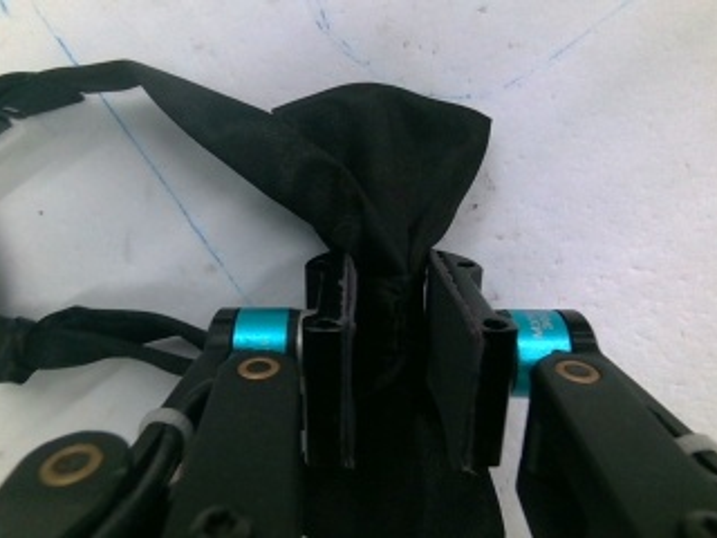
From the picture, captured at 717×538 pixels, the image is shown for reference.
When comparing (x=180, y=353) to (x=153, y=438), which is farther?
(x=180, y=353)

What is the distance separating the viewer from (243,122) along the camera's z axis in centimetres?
8.9

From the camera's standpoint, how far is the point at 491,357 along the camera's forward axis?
0.233 ft

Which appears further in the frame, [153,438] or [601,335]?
[601,335]

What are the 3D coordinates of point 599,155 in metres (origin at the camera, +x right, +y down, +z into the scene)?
(0.055, -0.026, 0.113)

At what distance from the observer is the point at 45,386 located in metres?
0.111

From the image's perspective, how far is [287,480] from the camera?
0.051m

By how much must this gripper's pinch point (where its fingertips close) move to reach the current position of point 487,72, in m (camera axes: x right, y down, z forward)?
(0.024, -0.053, 0.000)

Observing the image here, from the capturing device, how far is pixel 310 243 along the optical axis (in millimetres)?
112

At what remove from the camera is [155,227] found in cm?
11.3

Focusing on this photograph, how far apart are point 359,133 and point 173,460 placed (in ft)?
0.206

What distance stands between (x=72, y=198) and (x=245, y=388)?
7.9cm

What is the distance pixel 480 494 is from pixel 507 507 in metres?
0.012

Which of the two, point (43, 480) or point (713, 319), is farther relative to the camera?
point (713, 319)

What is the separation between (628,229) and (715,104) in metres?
0.035

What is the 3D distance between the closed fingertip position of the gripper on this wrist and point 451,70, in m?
0.056

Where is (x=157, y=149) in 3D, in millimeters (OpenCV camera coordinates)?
(-47, -28, 113)

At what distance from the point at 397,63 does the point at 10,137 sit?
0.094 metres

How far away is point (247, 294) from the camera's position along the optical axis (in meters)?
0.112

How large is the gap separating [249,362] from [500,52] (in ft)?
0.301

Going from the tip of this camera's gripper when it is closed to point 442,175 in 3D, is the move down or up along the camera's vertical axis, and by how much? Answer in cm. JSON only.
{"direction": "up", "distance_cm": 2.5}

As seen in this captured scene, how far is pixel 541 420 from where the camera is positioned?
6.9cm

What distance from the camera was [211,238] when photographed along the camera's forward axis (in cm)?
11.2

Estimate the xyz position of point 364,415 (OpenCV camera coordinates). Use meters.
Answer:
(0.001, 0.027, 0.090)

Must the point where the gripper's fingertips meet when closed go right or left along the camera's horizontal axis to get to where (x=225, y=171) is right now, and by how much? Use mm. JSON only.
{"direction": "left", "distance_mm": 37}
